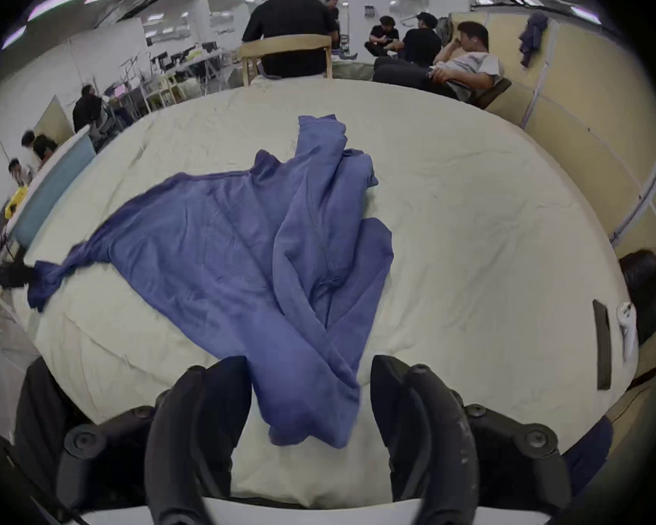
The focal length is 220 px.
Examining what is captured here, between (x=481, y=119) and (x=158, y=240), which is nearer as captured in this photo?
(x=158, y=240)

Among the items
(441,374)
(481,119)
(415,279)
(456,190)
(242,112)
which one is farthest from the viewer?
(481,119)

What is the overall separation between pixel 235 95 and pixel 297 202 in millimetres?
785

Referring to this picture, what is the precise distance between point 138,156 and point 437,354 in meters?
0.761

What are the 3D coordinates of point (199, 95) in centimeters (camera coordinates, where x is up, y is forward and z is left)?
(328.3, 288.5, 244.3)

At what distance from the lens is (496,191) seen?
0.969ft

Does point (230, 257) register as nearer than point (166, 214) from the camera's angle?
Yes

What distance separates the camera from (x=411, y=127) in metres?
0.411

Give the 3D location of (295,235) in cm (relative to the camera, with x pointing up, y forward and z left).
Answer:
(2.3, 18.6, 2.8)

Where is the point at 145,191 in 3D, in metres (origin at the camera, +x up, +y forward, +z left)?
(0.138, 0.300, 0.346)

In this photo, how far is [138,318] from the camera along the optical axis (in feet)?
0.572

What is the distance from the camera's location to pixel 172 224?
24.7cm

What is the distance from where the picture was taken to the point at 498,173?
1.091 ft

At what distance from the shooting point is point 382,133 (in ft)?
1.239

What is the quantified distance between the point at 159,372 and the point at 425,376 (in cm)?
22.1

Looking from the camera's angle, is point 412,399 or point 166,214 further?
point 166,214

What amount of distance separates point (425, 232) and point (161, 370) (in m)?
0.320

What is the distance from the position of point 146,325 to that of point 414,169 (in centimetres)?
42.1

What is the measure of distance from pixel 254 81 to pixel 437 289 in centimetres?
148.6

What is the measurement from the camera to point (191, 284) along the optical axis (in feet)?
0.646

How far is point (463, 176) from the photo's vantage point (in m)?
0.309

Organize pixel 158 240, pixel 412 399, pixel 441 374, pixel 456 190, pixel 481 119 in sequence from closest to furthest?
pixel 412 399 → pixel 441 374 → pixel 158 240 → pixel 456 190 → pixel 481 119

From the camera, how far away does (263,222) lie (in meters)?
0.246
